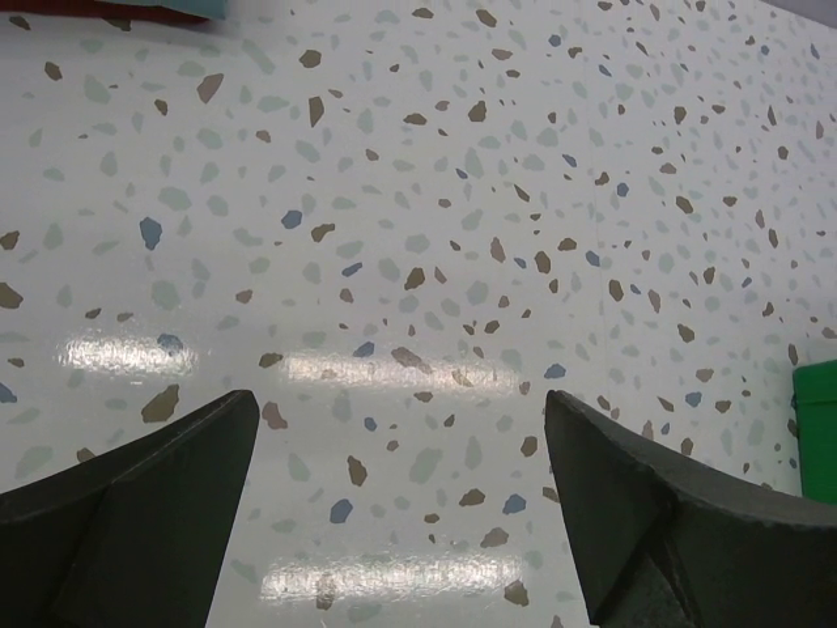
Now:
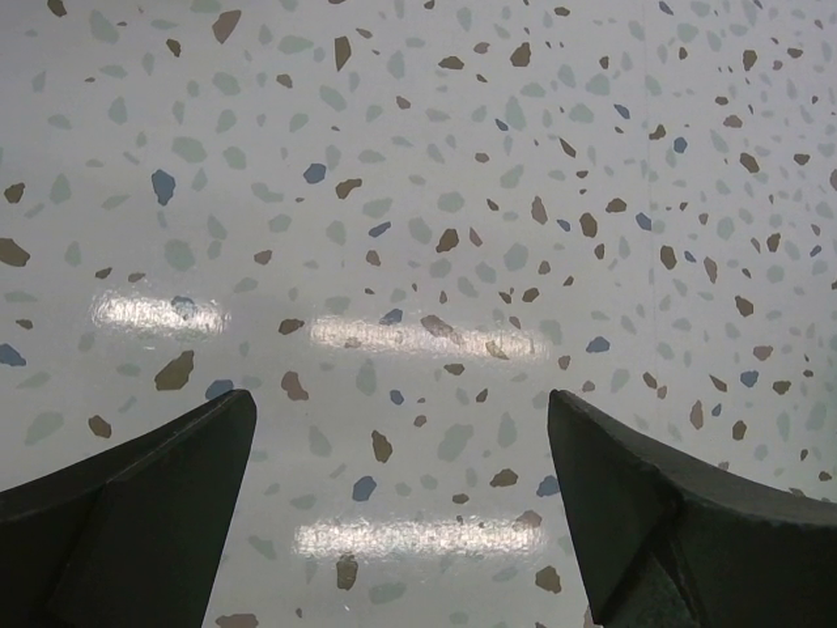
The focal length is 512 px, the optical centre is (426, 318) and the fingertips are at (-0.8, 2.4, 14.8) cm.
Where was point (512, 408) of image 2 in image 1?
[477, 432]
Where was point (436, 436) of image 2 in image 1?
[407, 459]
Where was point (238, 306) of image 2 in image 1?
[221, 342]
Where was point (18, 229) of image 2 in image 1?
[12, 274]
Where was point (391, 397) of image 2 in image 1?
[365, 424]
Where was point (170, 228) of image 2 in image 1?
[157, 271]
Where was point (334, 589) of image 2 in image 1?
[313, 609]
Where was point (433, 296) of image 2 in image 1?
[402, 329]
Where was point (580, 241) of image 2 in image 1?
[535, 277]
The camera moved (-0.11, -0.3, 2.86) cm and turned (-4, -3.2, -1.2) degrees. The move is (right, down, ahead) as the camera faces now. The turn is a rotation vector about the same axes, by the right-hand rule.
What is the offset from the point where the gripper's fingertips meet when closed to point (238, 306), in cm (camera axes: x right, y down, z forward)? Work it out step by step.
Same point in image 1: (221, 342)
Lens distortion: small, but the parallax is too slight for a reliable depth
Depth by eye ≈ 29.6 cm
Right of the camera = (x - centre x) × depth / focal length = (238 - 426) × 29.6 / 512 = -10.9 cm
Down from the camera = (y - centre y) × depth / focal length = (306 - 318) × 29.6 / 512 = -0.7 cm
Offset = (right, down, depth) - fingertips = (-10.9, -0.7, 29.6) - (-0.8, 2.4, 14.8) = (-10.1, -3.1, 14.8) cm
Between the fingers? no
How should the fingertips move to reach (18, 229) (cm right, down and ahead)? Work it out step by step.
Same point in image 1: (12, 274)
Lens distortion: small
Corrected for the turn = (12, 274) rotated by (4, 3.2, 1.2) degrees = (55, 232)
Parallax in x = 55 - 18 = 37 px
Pixels from centre = 55 - 426 = -371 px
Depth = (focal length × move right - pixels from centre × move ahead) / parallax = (512 × (-0.11) - (-371) × 2.86) / 37 = (-56.32 - (-1061.06)) / 37 = 1004.74 / 37 = 27.2 cm
Right of the camera ≈ -22.1 cm
Down from the camera ≈ -4.7 cm
Offset = (right, down, depth) - fingertips = (-22.1, -4.7, 27.2) - (-0.8, 2.4, 14.8) = (-21.3, -7.1, 12.4) cm
Between the fingers? no
